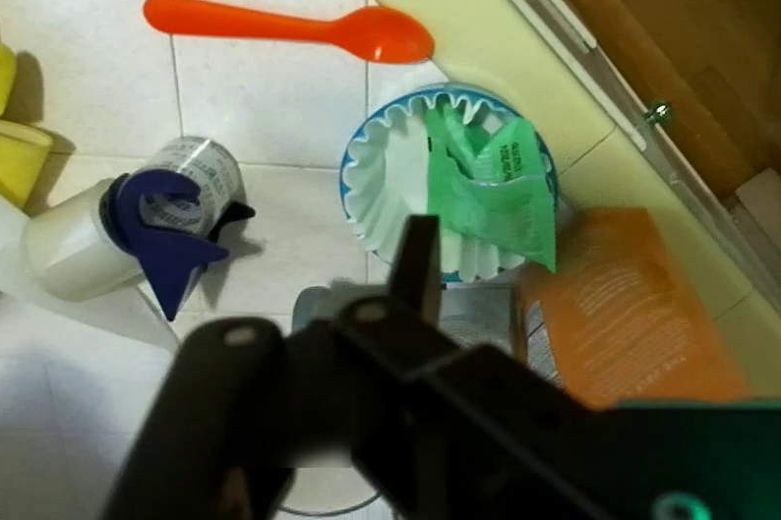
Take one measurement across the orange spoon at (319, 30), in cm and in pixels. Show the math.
Physical span ≈ 15.8 cm
Edges: (145, 19), (433, 38)
Span in the image = √((433 - 145)² + (38 - 19)²) = 289 px
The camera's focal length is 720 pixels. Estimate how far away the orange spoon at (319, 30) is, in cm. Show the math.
Depth = focal length · physical span / span in the image = 720 · 15.8 / 289 = 39.4 cm
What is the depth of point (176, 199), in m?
0.405
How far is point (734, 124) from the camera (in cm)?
147.7
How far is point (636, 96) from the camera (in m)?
1.452
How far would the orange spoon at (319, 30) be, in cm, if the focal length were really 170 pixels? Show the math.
Depth = focal length · physical span / span in the image = 170 · 15.8 / 289 = 9.3 cm
